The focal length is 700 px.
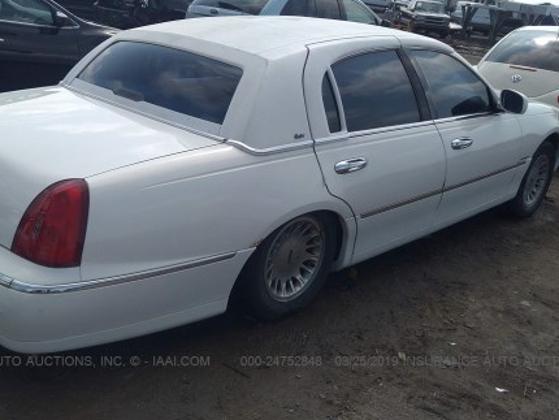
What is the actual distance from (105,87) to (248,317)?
157cm

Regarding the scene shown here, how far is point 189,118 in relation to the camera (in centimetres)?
356

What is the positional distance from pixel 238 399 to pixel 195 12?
8.32m

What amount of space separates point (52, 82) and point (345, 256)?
4.47m

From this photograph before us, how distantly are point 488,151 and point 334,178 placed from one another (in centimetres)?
181

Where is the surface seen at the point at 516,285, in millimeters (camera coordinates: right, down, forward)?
(1625, 518, 4927)

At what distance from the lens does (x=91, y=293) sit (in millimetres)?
2838

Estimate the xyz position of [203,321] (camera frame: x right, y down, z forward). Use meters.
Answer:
(-0.42, 0.62, 3.85)

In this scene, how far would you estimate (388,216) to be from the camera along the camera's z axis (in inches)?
167

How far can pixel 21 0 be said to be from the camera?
6.91 meters

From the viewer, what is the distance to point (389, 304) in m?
4.36

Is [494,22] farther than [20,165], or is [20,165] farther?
[494,22]

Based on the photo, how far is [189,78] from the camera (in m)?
3.77

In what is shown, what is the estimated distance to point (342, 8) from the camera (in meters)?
11.7

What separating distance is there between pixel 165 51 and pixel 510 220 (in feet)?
11.6

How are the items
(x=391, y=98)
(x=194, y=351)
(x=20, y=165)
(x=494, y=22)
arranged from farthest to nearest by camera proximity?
(x=494, y=22) > (x=391, y=98) > (x=194, y=351) > (x=20, y=165)

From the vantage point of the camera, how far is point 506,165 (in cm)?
544

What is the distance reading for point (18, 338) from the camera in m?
2.80

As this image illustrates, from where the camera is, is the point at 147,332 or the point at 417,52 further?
the point at 417,52

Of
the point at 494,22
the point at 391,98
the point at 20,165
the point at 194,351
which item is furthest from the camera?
the point at 494,22

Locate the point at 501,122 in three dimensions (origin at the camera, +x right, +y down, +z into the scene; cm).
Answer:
(164, -65, 531)

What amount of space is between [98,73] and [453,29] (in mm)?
25945
